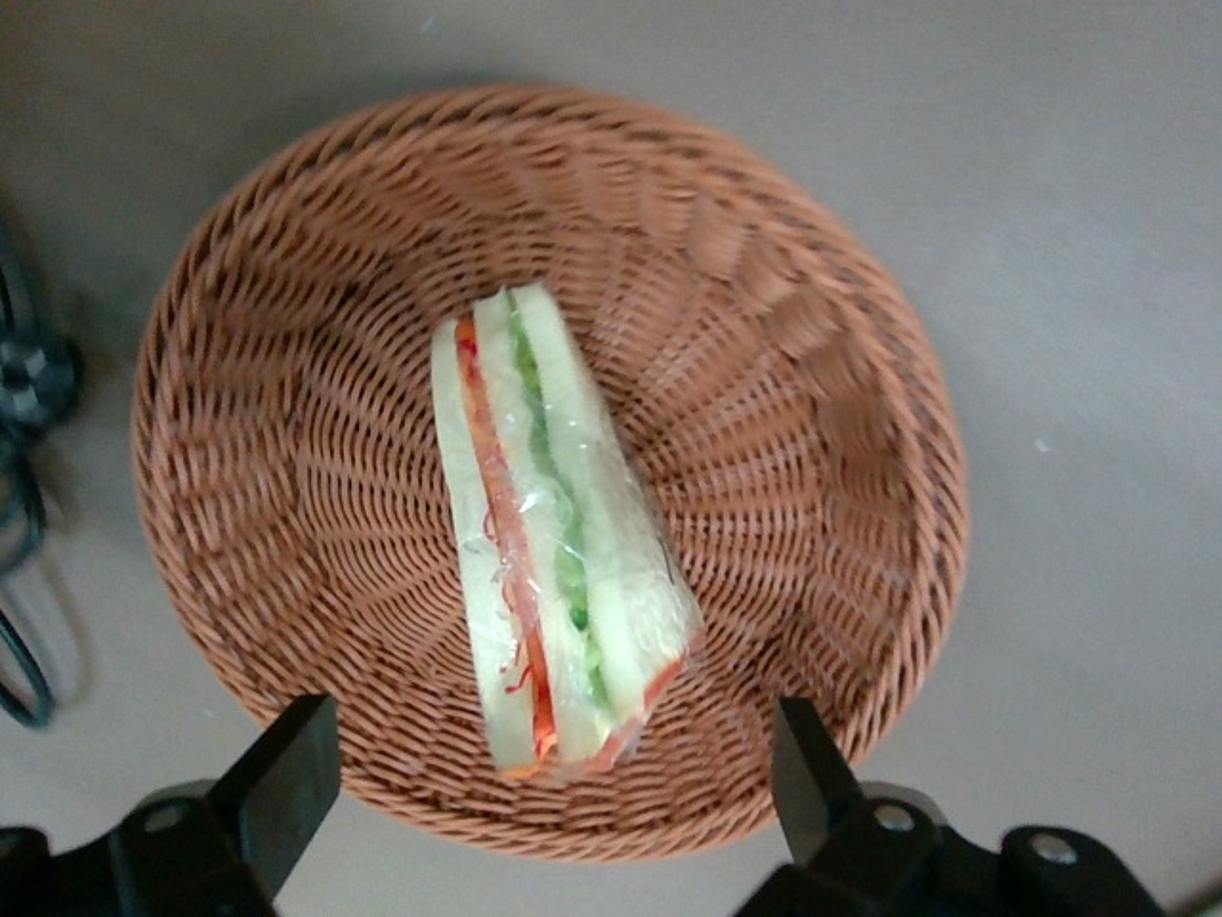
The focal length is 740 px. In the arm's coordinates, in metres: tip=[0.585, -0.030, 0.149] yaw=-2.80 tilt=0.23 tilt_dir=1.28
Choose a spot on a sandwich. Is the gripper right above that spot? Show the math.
Sandwich: pixel (550, 558)
Where the gripper would land: (587, 620)
Error right in the image ≈ -0.012 m
Error up in the image ≈ 0.012 m
Image right, in the arm's axes = (cos(yaw), sin(yaw)) = (cos(-2.80), sin(-2.80)) = (-0.942, -0.335)
Image up, in the arm's axes = (-sin(yaw), cos(yaw)) = (0.335, -0.942)
Move = error right × image right + error up × image up = -0.012 × (-0.942, -0.335) + 0.012 × (0.335, -0.942) = (0.015, -0.007) m
Target = tip + move = (0.585, -0.030) + (0.015, -0.007) = (0.600, -0.037) m
Length of the move = √(0.015² + (-0.007)²) = 0.017 m
Lined up (within 0.02 m)? 0.017 < 0.02, so yes
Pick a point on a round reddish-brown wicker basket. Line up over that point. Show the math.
Round reddish-brown wicker basket: pixel (802, 342)
Where the gripper would land: (587, 620)
Error right in the image ≈ 0.060 m
Error up in the image ≈ 0.058 m
Image right, in the arm's axes = (cos(yaw), sin(yaw)) = (cos(-2.80), sin(-2.80)) = (-0.942, -0.335)
Image up, in the arm's axes = (-sin(yaw), cos(yaw)) = (0.335, -0.942)
Move = error right × image right + error up × image up = 0.060 × (-0.942, -0.335) + 0.058 × (0.335, -0.942) = (-0.037, -0.075) m
Target = tip + move = (0.585, -0.030) + (-0.037, -0.075) = (0.548, -0.105) m
Length of the move = √((-0.037)² + (-0.075)²) = 0.084 m
Lined up to begin with (within 0.02 m)? 0.084 ≥ 0.02, so no
